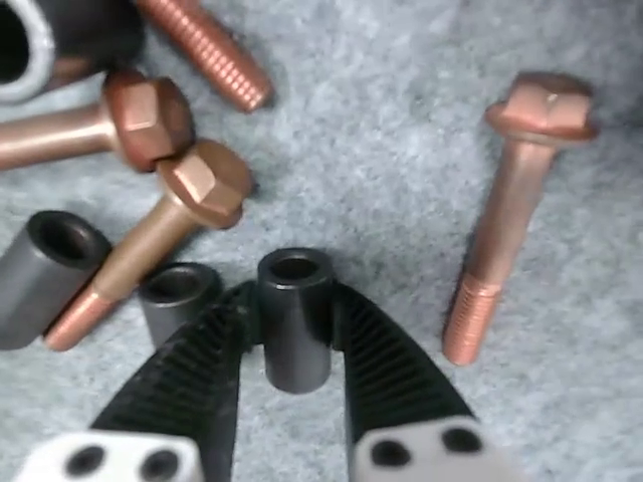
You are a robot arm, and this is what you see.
**Question:** Estimate depth: the loose bolt at pixel (517, 201). (Unit: mm) Roughly is fine.
**Answer:** 96 millimeters

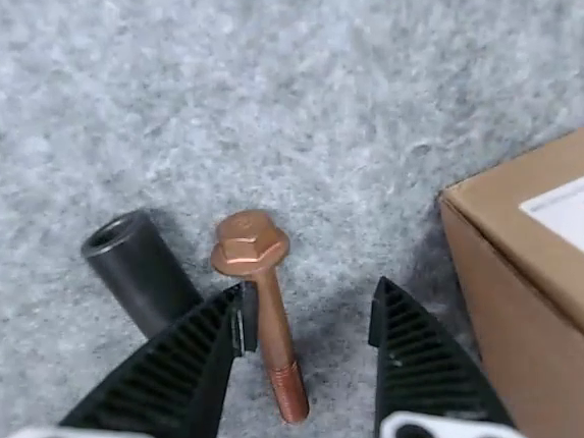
**Question:** Estimate depth: the loose black sleeve at pixel (137, 271). (Unit: mm) Roughly is fine.
**Answer:** 116 millimeters

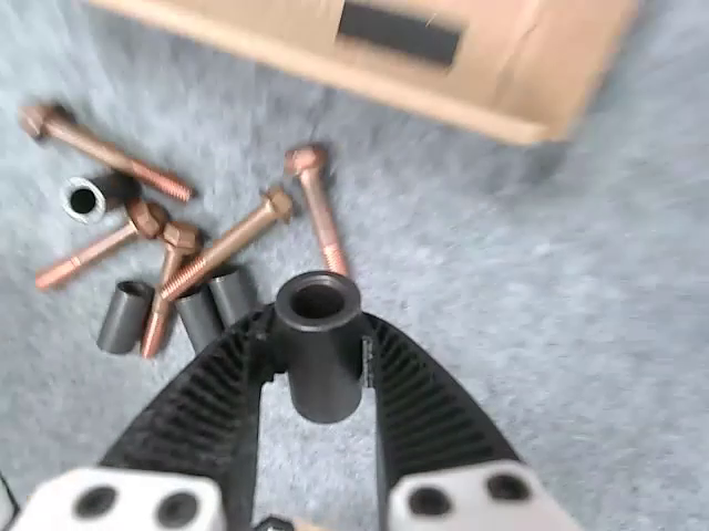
**Question:** Estimate depth: the point at (75, 281). (Unit: mm) Roughly is fine.
**Answer:** 246 millimeters

